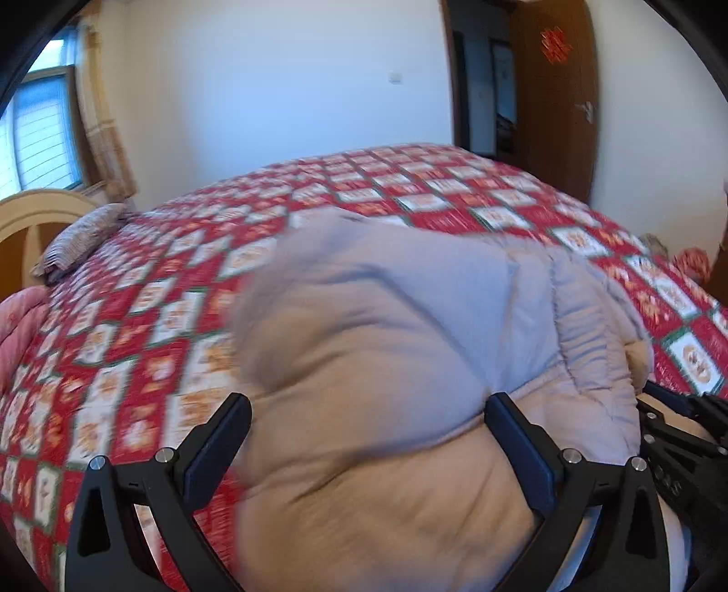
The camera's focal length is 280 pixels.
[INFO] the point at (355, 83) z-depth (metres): 1.50
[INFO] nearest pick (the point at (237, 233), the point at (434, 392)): point at (434, 392)
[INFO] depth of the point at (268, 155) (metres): 1.71
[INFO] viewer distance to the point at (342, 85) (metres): 1.50
